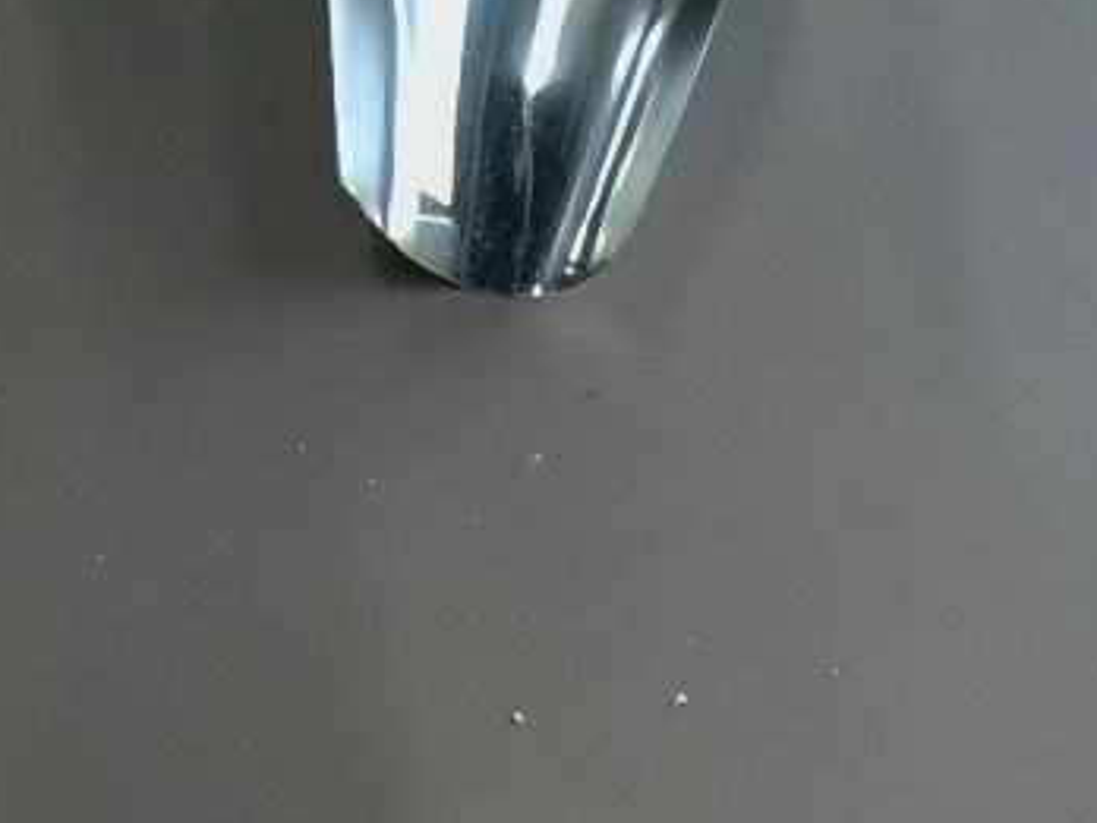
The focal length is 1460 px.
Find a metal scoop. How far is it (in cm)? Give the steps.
Location: (518, 17)
Opposite edges: (335, 85), (691, 85)
Size in the image = 691 − 335 = 356 px
Real size ≈ 8.0 cm
Distance = focal length × real size / size in the image = 1460 × 8.0 / 356 = 32.8 cm
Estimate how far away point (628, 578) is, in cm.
35.6
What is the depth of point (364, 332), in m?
0.35
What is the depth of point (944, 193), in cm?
35.8
